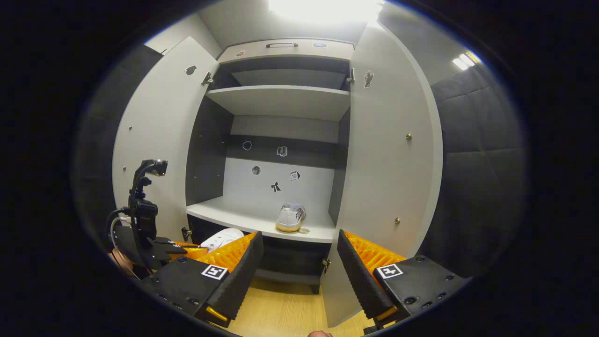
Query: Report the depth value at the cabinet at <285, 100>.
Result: 46.4cm
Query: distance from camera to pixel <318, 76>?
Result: 49.1cm
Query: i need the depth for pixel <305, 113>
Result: 56.4cm
